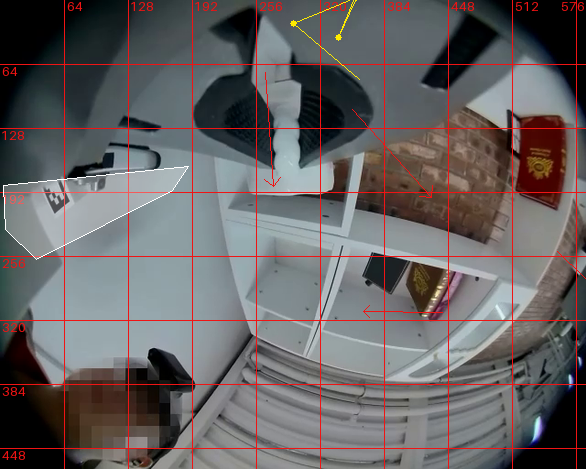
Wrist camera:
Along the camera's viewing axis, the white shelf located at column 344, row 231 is 23.6 centimeters out.
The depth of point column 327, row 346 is 55.8 centimeters.
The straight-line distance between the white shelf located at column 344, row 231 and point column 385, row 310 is 42.8 centimeters.
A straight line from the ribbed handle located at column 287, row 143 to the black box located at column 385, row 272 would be 33.0 centimeters long.
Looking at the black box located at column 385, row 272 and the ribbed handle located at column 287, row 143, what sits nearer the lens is the ribbed handle.
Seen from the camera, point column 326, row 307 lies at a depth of 32.8 centimeters.
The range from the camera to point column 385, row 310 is 42.0 centimeters.
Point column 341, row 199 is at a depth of 49.6 centimeters.
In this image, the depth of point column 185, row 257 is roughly 56.2 centimeters.
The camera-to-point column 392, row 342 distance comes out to 31.5 centimeters.
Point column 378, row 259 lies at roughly 29.0 centimeters from the camera.
